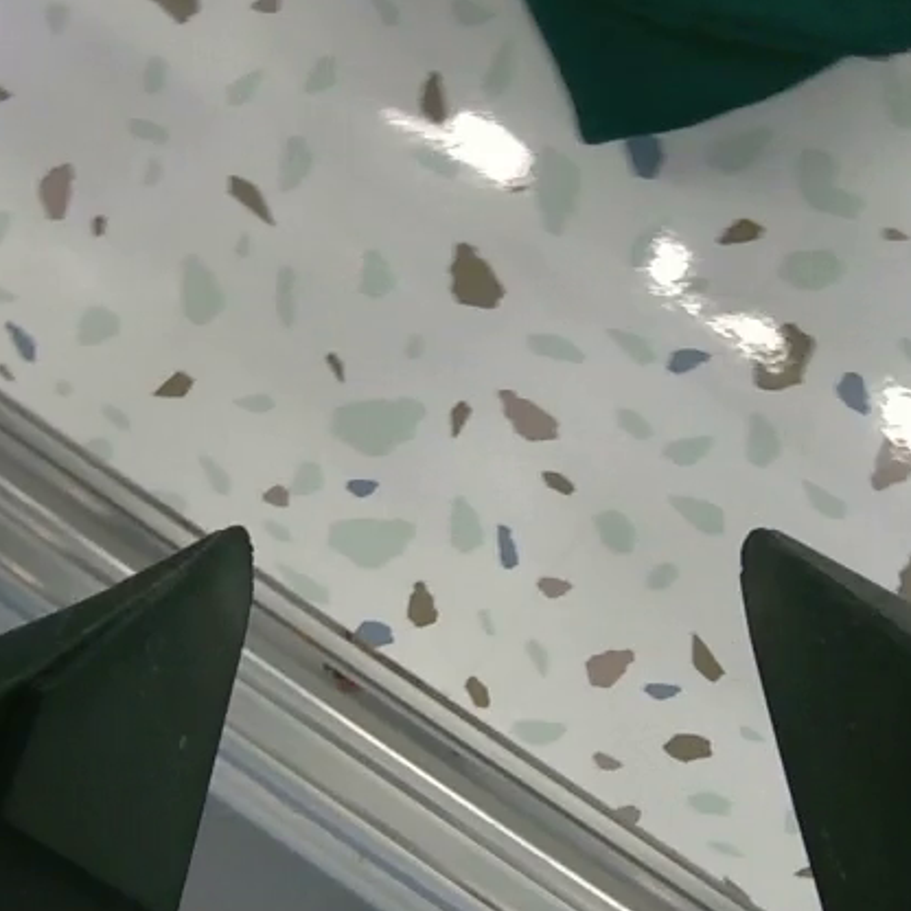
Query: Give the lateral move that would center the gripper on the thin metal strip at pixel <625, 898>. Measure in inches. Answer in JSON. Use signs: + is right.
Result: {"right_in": 1.9}
